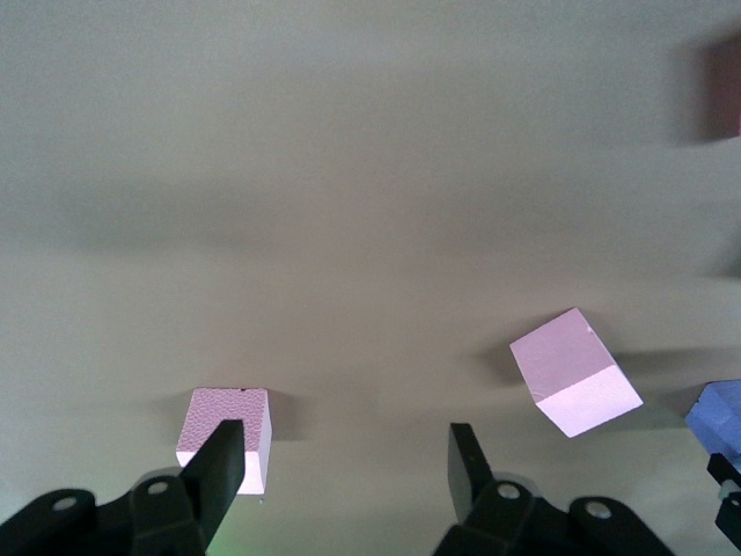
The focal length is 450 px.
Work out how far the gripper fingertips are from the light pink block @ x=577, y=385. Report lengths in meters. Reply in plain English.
The straight-line distance between the gripper tips and the light pink block @ x=577, y=385 is 0.208 meters.

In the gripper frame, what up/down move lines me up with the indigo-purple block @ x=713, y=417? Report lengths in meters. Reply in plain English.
For the arm to point straight at the indigo-purple block @ x=713, y=417, its up/down shift in the gripper's own frame is 0.084 meters down.

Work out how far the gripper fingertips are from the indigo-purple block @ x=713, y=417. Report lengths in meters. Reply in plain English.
The straight-line distance between the gripper tips and the indigo-purple block @ x=713, y=417 is 0.415 meters.

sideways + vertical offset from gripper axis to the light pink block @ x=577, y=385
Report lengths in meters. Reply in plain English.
To line the gripper up with the light pink block @ x=577, y=385 in its own frame, it should move 0.150 meters right and 0.021 meters down.

